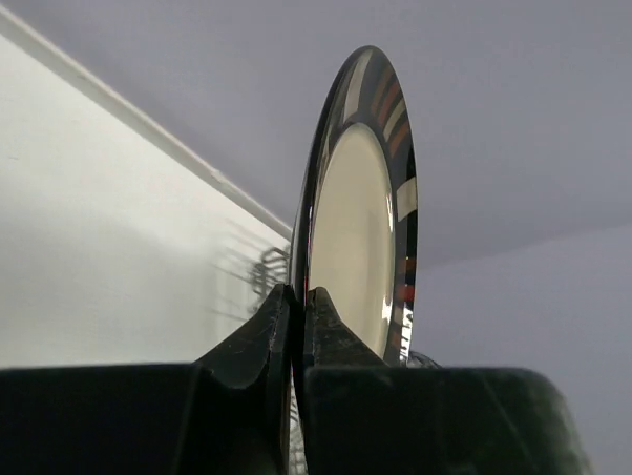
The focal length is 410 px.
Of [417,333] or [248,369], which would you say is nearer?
[248,369]

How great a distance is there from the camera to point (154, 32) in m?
0.40

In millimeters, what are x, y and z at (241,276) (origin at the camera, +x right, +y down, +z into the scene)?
(-102, 54, 566)

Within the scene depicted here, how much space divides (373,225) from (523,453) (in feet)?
0.70

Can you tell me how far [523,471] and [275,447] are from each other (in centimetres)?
7.5

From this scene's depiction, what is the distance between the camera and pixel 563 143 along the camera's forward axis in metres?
0.59

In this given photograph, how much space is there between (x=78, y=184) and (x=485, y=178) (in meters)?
0.57

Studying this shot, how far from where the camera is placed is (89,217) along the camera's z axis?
0.37 meters

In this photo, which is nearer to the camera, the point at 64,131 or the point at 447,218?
the point at 64,131

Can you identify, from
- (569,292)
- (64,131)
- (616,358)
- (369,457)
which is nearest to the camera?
(369,457)

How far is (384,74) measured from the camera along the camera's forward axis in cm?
20.1

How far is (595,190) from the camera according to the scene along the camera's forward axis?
0.72m

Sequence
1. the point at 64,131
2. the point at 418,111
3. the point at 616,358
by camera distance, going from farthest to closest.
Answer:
the point at 616,358 > the point at 418,111 > the point at 64,131

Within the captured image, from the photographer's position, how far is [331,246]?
0.637ft

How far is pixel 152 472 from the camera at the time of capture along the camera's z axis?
33mm

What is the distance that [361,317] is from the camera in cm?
23.9

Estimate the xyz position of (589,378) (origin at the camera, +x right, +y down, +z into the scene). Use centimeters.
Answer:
(52.3, 27.0, 76.5)

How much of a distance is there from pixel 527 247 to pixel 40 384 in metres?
1.00

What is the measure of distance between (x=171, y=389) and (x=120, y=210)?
408 mm

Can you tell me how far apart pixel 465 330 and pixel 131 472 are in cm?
94.6

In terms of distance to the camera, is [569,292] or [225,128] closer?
[225,128]

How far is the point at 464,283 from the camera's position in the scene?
0.93 meters

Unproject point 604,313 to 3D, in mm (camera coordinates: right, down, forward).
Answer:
(570, 150, 795)
